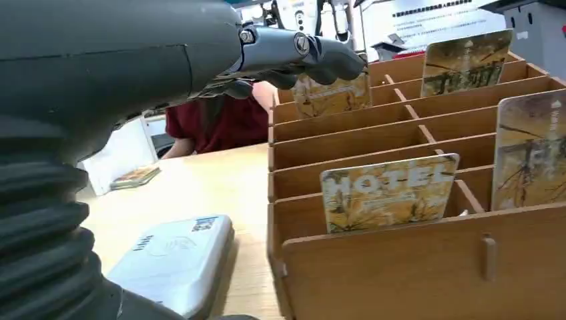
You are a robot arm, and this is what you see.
From the camera's viewpoint, the farther of the spot at (373, 71) and the spot at (505, 35) is the spot at (373, 71).
From the look of it, the spot at (334, 91) is 17.0 cm from the camera.
The camera is separated from the spot at (435, 49) by 15.7 cm.
The segment joining the spot at (435, 49) and the spot at (334, 91) has a length of 5.9 cm.
The spot at (332, 163) is at a depth of 14.5 cm.
Between the spot at (332, 163) and the spot at (373, 71), the distance is 10.1 cm.
